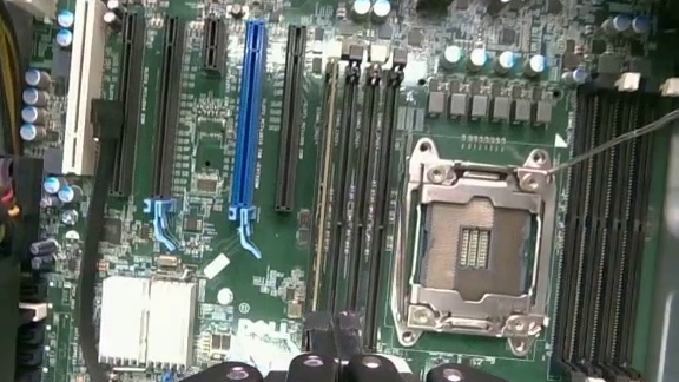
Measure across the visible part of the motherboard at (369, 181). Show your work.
Actual size ≈ 31.0 cm
Endpoints: (45, 181), (664, 181)
Size in the image = 664 - 45 = 619 px
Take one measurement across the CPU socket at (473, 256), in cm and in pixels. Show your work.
Actual size ≈ 8.4 cm
Endpoints: (466, 334), (482, 164)
Size in the image = √((482 - 466)² + (334 - 164)²) = 171 px
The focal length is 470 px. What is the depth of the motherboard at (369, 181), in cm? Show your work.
Depth = focal length × actual size / size in the image = 470 × 31.0 / 619 = 23.5 cm
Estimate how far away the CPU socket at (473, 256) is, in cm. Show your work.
Depth = focal length × actual size / size in the image = 470 × 8.4 / 171 = 23.1 cm
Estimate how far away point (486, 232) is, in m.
0.231
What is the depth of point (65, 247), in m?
0.238
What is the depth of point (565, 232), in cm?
23.0
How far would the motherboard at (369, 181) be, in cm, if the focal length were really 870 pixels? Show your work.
Depth = focal length × actual size / size in the image = 870 × 31.0 / 619 = 43.6 cm
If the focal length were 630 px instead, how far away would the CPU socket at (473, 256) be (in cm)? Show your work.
Depth = focal length × actual size / size in the image = 630 × 8.4 / 171 = 30.9 cm
